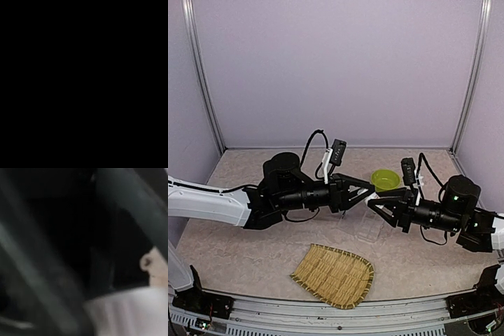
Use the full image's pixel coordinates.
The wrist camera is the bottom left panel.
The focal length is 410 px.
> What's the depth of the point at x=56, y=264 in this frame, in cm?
8.2cm from the camera.
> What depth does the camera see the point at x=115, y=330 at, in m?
Roughly 0.088m.
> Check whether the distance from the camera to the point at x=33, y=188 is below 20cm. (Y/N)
Y
